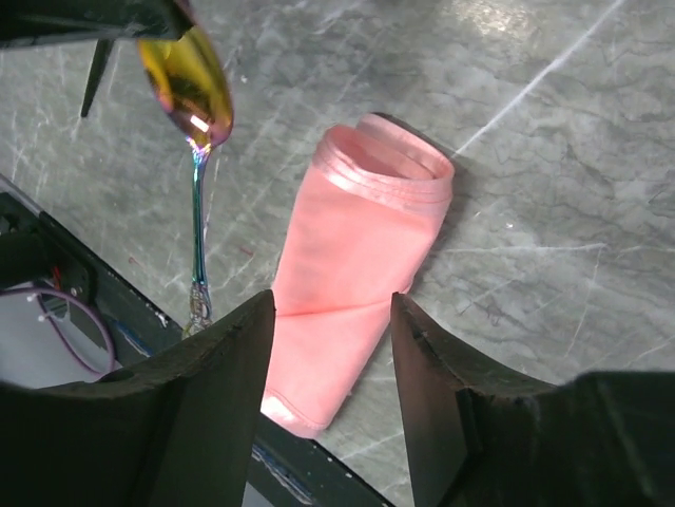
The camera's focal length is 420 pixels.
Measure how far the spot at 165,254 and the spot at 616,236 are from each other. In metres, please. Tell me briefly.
approx 0.363 meters
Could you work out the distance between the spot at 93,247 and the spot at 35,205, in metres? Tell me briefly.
0.119 meters
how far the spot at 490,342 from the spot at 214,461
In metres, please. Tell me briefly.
Approximately 0.205 meters.
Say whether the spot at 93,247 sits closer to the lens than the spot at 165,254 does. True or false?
False
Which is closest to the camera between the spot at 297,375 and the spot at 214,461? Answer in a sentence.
The nearer one is the spot at 214,461.
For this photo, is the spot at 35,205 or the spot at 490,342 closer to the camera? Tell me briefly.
The spot at 490,342, by the look of it.
